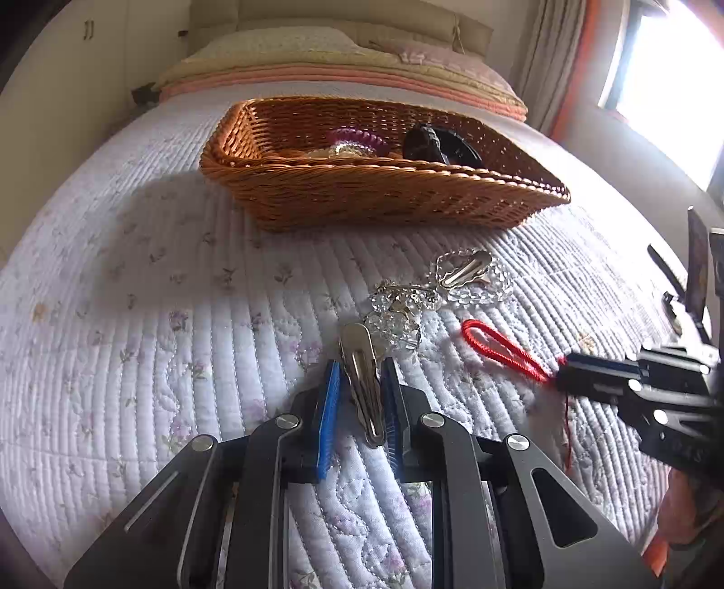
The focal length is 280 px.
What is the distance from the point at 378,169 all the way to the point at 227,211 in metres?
0.126

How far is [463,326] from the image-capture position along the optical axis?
0.149 metres

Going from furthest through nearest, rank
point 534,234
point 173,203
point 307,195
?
point 534,234 → point 173,203 → point 307,195

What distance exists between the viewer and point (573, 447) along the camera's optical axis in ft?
0.351

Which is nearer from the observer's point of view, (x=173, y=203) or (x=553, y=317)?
(x=553, y=317)

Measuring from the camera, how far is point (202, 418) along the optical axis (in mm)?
97

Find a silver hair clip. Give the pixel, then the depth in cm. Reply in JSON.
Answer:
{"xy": [362, 376], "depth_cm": 11.8}

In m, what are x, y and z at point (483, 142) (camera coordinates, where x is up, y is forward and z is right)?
(0.185, 0.268, 0.142)

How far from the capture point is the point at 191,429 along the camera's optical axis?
0.093 m

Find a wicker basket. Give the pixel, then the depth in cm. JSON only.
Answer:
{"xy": [385, 200], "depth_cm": 16.4}

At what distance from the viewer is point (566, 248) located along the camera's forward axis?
236 millimetres

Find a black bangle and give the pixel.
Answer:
[435, 145]

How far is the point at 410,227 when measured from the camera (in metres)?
0.202

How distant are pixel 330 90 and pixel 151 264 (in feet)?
2.458

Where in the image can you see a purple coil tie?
(358,136)

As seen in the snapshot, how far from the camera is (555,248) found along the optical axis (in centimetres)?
22.8

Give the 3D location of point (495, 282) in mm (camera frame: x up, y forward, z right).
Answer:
(12, 179, 93)

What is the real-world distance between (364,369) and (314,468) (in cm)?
5.8

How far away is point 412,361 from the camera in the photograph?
134 millimetres

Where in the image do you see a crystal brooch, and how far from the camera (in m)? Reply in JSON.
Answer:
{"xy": [398, 313], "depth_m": 0.144}

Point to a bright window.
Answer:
[670,82]

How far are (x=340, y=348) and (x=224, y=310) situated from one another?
0.065 meters

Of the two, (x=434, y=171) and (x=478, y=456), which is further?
(x=434, y=171)
